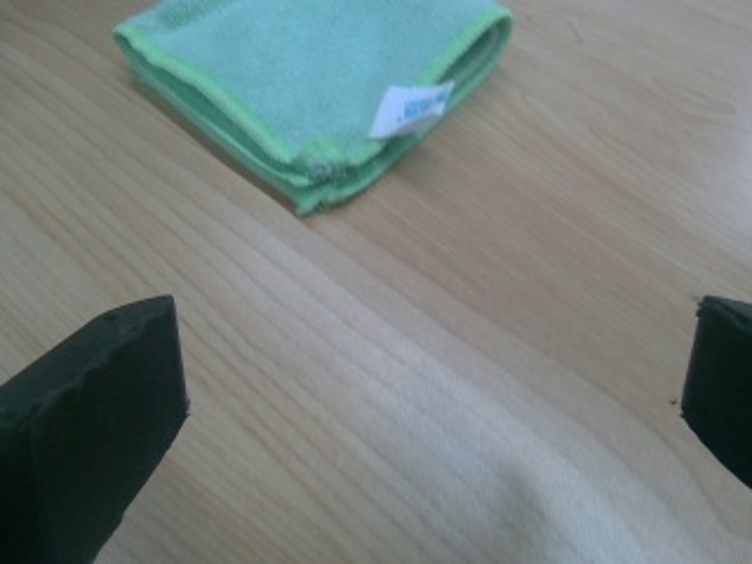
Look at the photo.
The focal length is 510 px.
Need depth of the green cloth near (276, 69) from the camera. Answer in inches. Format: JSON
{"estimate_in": 8.0}

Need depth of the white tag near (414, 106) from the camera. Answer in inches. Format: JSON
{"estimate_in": 7.4}

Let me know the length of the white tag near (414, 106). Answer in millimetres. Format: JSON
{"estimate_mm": 25}

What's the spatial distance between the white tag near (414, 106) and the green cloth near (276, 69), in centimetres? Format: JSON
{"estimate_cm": 6.0}

